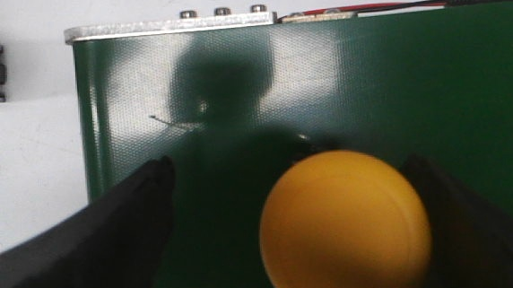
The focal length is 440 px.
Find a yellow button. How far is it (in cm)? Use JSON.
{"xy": [345, 229], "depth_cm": 9.7}
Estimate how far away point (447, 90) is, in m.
0.181
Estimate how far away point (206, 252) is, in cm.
16.9
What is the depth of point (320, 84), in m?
0.175
